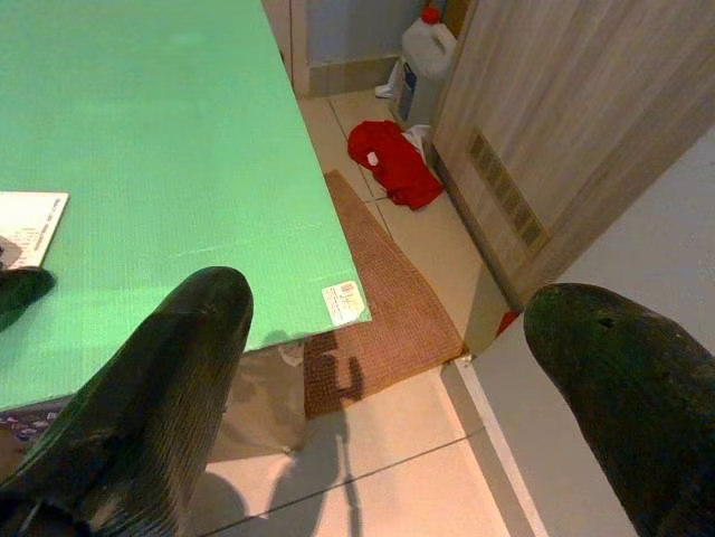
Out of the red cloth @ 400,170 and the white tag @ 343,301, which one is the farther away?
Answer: The red cloth
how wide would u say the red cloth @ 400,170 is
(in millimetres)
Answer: About 117 mm
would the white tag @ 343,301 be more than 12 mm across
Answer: Yes
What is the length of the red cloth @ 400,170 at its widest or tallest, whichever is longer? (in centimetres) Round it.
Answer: About 26 cm
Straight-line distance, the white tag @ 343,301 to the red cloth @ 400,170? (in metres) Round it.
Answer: About 0.78 m
